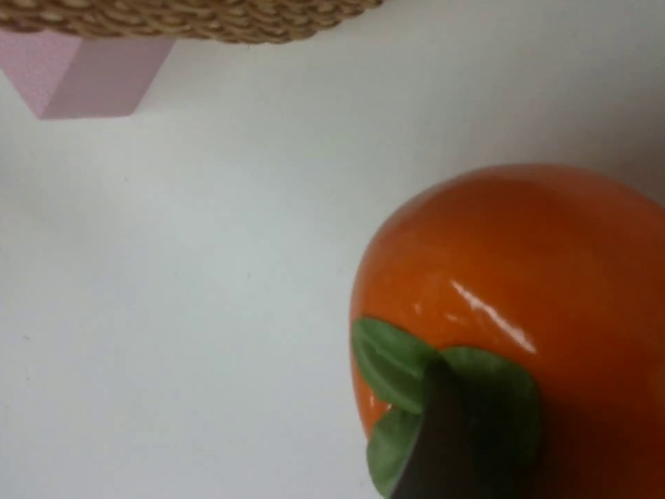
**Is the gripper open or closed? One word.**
Unclear

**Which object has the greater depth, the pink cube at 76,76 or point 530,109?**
pink cube at 76,76

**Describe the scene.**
A glossy orange fruit-like object with green leaves sits on a plain white surface at the right, with a dark blurry shape in front of its leaves. At the top left, part of a pink block is visible beside the edge of a brown woven item.

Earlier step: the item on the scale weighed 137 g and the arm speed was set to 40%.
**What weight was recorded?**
137 g

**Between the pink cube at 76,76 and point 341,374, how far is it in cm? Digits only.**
11.7

